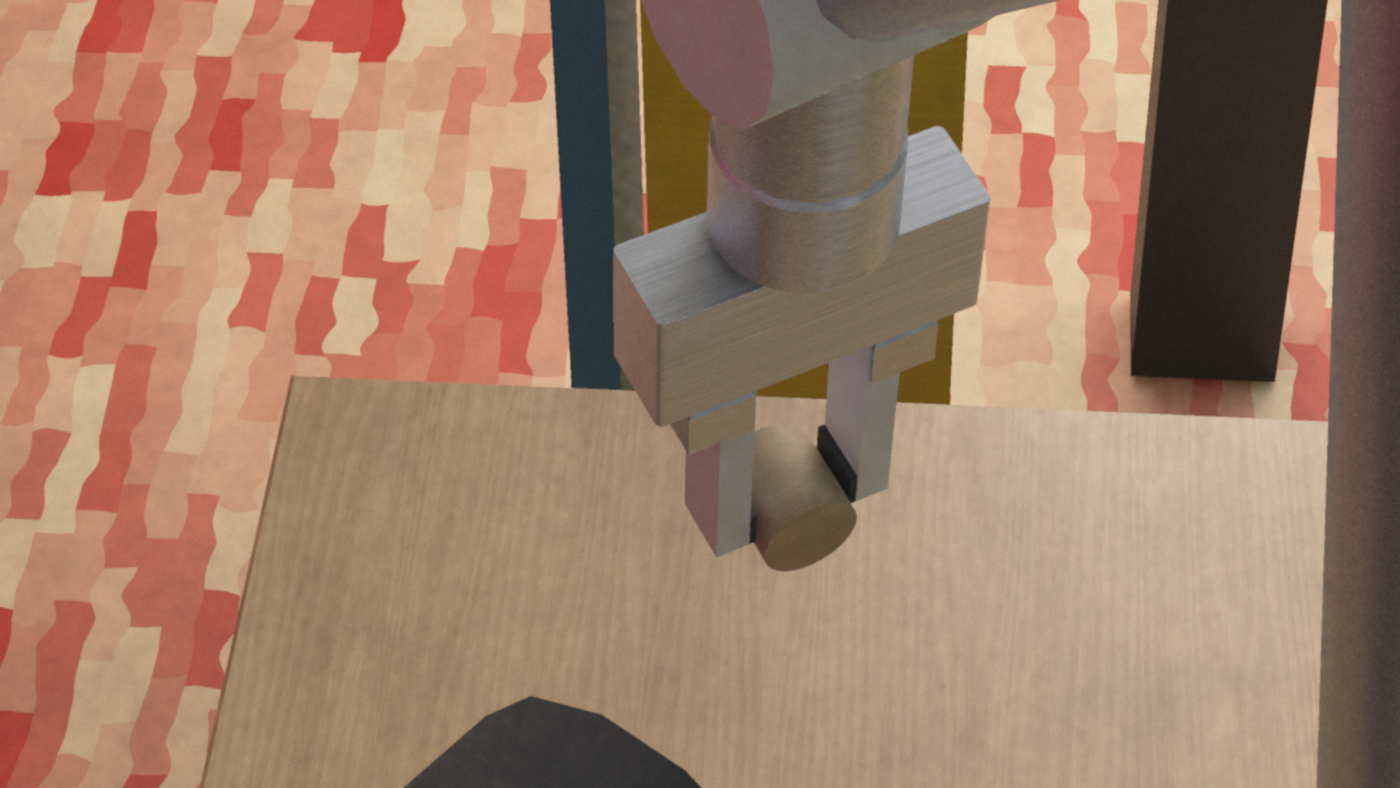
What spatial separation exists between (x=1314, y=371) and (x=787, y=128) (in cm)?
175.7

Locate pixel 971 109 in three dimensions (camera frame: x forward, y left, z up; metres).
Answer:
(2.862, -0.214, 0.224)

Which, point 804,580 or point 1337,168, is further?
point 804,580

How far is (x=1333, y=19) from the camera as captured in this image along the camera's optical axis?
9.626 feet

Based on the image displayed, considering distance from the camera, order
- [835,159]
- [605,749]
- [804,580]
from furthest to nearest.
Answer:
1. [804,580]
2. [835,159]
3. [605,749]

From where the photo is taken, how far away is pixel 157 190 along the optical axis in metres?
2.808

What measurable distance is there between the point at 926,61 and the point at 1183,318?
90.0 centimetres

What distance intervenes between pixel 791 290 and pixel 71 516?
64.54 inches

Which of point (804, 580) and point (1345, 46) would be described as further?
point (804, 580)

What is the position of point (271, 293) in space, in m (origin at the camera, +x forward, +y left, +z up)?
(2.725, 0.322, 0.075)

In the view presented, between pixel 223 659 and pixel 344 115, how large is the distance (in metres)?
0.567

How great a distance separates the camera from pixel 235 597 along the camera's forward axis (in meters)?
2.510

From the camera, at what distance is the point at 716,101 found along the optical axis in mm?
930

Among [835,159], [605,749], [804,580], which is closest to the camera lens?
[605,749]

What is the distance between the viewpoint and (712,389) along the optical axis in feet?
3.388

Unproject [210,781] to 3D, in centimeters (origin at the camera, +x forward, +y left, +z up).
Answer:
(126.2, 17.0, -13.5)

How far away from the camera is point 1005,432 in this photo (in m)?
1.376

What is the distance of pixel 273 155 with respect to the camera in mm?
2835

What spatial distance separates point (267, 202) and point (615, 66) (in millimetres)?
789

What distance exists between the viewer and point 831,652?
1300 mm

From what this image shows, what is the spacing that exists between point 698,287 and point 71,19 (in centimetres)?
203.7

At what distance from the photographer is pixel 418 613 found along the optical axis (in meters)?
1.316

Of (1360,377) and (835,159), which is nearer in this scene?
(1360,377)
